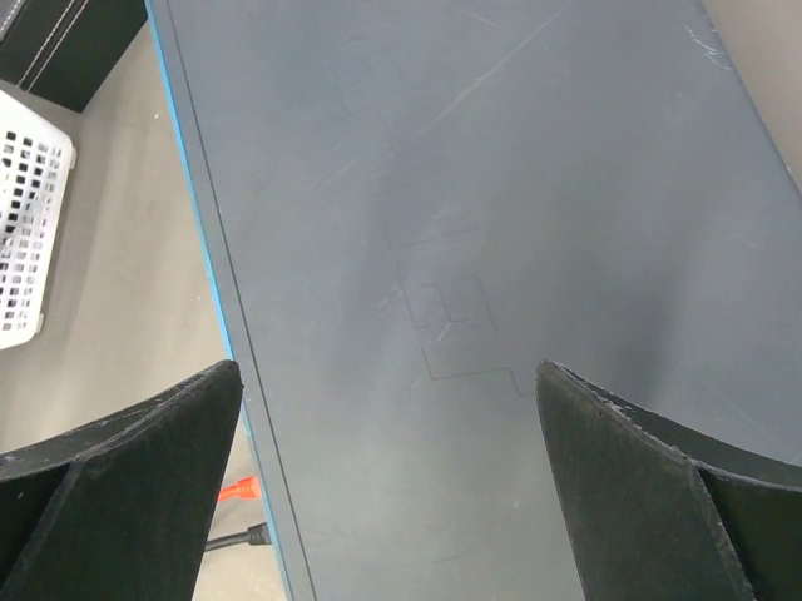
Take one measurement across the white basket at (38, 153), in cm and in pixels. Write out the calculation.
True size ≈ 18.7 cm
Opposite edges: (37, 117), (37, 331)
Apparent size = 331 − 117 = 214 px
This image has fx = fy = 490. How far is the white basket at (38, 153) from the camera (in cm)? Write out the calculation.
Distance = focal length × true size / apparent size = 490 × 18.7 / 214 = 42.8 cm
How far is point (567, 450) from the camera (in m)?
0.123
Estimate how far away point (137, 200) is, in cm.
40.4
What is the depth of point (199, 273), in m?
0.367
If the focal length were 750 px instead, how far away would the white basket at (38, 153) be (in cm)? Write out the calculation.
Distance = focal length × true size / apparent size = 750 × 18.7 / 214 = 65.5 cm
